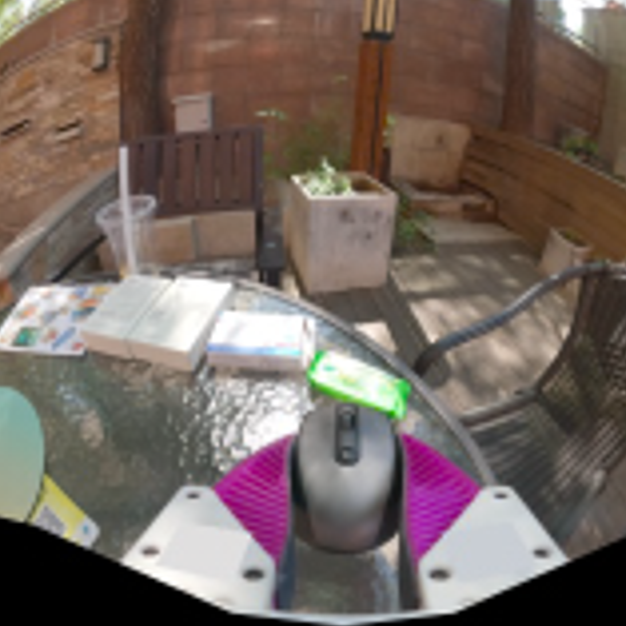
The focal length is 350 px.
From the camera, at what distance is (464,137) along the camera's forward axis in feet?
9.697

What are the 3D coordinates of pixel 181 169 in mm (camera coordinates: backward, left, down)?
(-965, 416, -441)

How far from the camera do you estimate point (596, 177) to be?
1.645 m

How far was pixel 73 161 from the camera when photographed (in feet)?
7.749

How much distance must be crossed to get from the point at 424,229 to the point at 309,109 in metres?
1.551

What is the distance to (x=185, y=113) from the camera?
2.471 meters

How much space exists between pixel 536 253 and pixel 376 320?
1771mm

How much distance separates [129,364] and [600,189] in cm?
264.9

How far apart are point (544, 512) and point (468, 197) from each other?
115.90 inches

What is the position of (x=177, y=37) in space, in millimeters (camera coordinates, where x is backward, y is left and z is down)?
(-2139, 1272, -2400)

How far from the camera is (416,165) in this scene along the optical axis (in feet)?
10.107

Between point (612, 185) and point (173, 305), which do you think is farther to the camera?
point (612, 185)

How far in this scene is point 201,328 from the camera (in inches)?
13.62

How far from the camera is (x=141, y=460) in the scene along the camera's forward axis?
0.248 m

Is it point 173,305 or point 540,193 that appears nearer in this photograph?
point 173,305

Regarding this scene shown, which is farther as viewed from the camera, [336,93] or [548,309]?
[336,93]

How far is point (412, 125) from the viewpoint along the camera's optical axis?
9.308 ft

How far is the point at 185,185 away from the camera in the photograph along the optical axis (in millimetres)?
987

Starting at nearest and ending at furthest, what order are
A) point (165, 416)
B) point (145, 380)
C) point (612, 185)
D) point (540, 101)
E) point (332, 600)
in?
point (332, 600) < point (165, 416) < point (145, 380) < point (612, 185) < point (540, 101)

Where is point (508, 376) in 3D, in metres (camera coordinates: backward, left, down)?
(-1.356, -0.858, 0.287)

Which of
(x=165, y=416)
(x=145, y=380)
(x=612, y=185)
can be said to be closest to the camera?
(x=165, y=416)

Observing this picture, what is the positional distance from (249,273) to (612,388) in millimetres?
1086

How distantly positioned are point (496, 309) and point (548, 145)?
3109 mm
